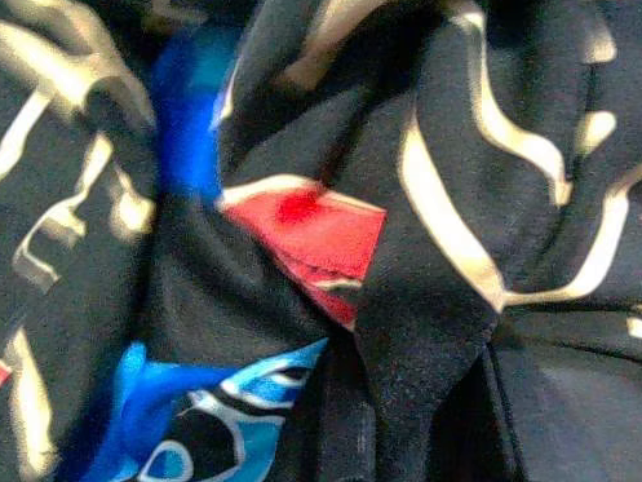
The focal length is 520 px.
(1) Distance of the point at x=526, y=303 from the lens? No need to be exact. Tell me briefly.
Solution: About 10 cm.
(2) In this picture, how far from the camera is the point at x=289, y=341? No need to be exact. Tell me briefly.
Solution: Around 9 cm.
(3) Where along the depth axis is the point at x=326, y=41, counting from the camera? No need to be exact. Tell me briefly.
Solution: Roughly 7 cm from the viewpoint.
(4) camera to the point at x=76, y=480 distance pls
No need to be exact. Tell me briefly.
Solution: Roughly 9 cm from the viewpoint.
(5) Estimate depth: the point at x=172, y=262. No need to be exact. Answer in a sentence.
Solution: That's 9 cm.
